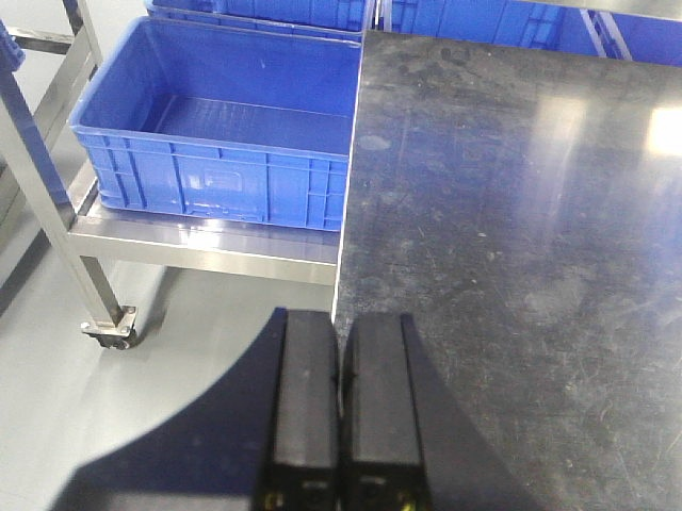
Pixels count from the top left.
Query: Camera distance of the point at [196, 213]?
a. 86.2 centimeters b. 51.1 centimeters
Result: a. 86.2 centimeters
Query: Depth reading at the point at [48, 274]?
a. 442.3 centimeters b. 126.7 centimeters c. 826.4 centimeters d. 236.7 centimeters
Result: b. 126.7 centimeters
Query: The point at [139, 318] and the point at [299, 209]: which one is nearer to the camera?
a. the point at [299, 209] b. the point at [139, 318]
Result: a. the point at [299, 209]
